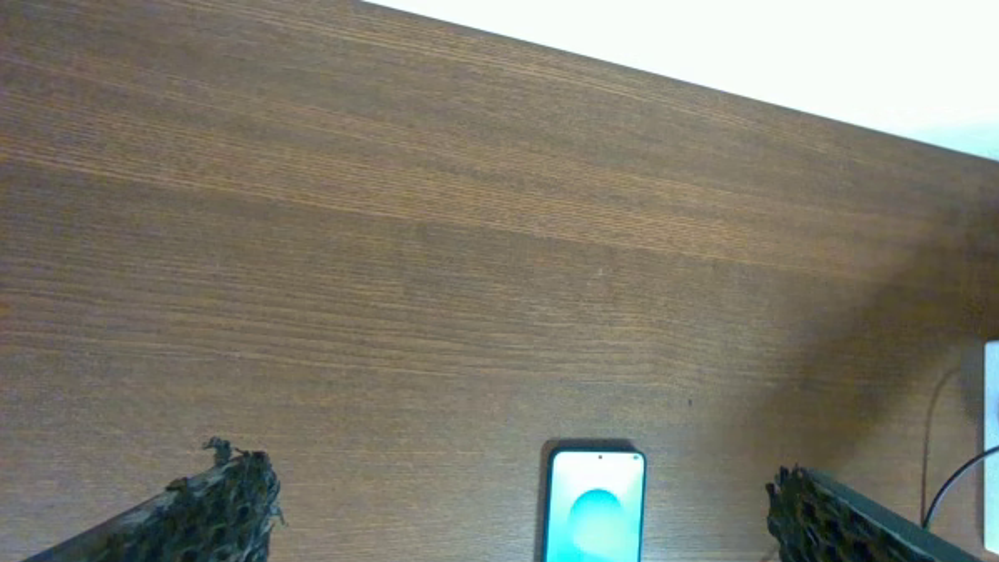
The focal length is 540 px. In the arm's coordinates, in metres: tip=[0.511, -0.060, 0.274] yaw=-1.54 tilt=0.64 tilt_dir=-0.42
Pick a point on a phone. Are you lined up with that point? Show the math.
Phone: pixel (594, 499)
Going straight down, the gripper lands at: (400, 395)
Gap right in the picture ≈ 0.141 m
Gap up in the picture ≈ -0.075 m
Picture right, in the arm's axes = (cos(yaw), sin(yaw)) = (cos(-1.54), sin(-1.54)) = (0.031, -1.000)
Picture up, in the arm's axes = (-sin(yaw), cos(yaw)) = (1.000, 0.031)
Move = gap right × picture right + gap up × picture up = 0.141 × (0.031, -1.000) + (-0.075) × (1.000, 0.031) = (-0.071, -0.143) m
Target = tip + move = (0.511, -0.060) + (-0.071, -0.143) = (0.440, -0.203) m
Distance to move = √((-0.071)² + (-0.143)²) = 0.160 m
Lined up (within 0.02 m)? 0.160 ≥ 0.02, so no
